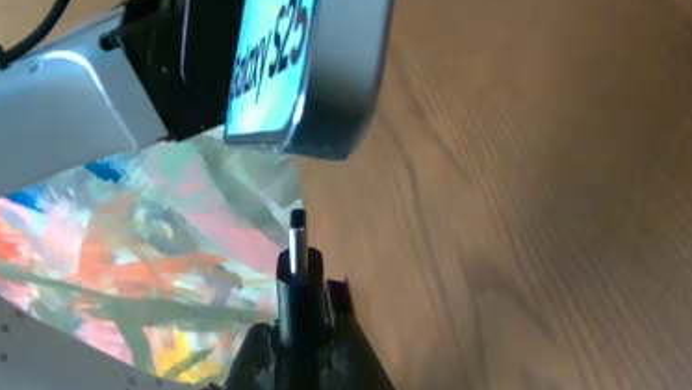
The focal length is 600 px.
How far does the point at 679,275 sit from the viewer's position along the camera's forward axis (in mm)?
309

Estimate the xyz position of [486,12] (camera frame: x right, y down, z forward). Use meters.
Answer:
(0.119, -0.156, 0.516)

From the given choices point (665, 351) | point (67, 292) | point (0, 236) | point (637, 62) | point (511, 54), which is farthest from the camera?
point (67, 292)

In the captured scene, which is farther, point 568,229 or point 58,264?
point 58,264

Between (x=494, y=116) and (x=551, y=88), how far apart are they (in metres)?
0.060

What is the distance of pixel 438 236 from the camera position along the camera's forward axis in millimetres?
508

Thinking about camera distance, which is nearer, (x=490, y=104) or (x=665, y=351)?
(x=665, y=351)

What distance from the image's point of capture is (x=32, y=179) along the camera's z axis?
0.872ft

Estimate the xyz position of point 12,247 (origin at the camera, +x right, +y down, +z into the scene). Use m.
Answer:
(-0.590, 0.095, 1.018)

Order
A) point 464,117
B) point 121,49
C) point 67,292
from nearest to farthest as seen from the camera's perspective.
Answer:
point 121,49 → point 464,117 → point 67,292

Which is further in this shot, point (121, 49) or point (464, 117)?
point (464, 117)

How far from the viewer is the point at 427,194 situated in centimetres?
53.8

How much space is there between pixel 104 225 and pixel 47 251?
12.2 centimetres

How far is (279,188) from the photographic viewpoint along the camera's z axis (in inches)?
40.63

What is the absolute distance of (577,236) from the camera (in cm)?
37.2

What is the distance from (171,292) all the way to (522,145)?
0.866 m

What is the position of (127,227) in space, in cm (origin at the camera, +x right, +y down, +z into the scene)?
(-38.5, 5.7, 103.1)

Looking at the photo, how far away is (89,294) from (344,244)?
662 millimetres

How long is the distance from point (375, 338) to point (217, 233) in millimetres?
571

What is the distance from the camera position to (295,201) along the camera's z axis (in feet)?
3.457

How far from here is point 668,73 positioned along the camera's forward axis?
0.337 m

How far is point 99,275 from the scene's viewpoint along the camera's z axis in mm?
1086

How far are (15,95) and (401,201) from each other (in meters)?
0.390
